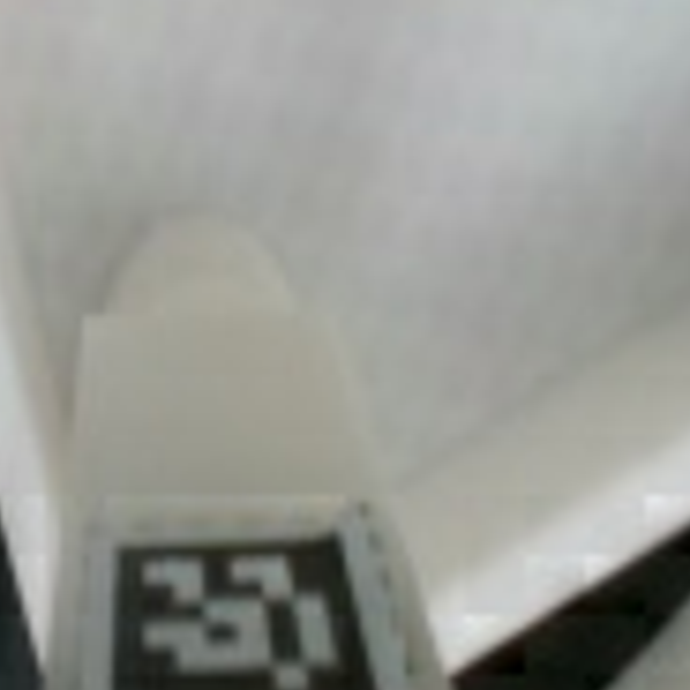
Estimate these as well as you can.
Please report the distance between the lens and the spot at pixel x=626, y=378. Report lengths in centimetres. around 17.9 cm
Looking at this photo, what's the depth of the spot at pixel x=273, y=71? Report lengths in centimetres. around 17.4 cm
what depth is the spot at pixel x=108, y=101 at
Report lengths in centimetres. around 17.1 cm
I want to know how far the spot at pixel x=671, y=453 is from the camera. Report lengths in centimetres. around 16.0 cm
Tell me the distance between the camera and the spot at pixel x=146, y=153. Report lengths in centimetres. around 17.3 cm
